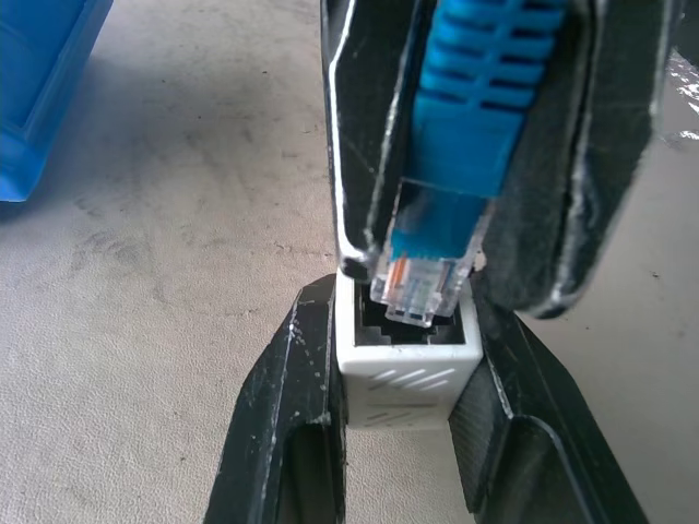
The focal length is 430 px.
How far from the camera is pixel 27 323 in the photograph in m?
0.107

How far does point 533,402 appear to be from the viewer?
61 millimetres

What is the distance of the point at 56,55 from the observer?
0.122m

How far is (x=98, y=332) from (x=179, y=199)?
0.048 meters

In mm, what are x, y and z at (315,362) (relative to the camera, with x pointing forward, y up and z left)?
(66, -15, 5)

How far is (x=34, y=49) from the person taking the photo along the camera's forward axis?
0.376 feet

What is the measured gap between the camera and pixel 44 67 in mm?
116

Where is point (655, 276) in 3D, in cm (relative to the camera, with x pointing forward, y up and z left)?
(13.6, -0.5, -9.7)

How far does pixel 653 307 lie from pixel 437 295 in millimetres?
103

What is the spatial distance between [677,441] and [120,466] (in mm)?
129

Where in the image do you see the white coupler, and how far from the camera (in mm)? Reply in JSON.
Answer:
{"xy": [406, 357], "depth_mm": 66}

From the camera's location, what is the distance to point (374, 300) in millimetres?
71

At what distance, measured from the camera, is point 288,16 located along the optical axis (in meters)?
0.211

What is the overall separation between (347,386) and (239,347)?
0.045 meters

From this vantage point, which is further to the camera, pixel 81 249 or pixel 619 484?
pixel 81 249

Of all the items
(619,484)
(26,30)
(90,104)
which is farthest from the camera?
(90,104)

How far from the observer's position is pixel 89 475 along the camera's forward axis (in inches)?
3.53

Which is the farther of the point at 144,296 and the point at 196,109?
the point at 196,109
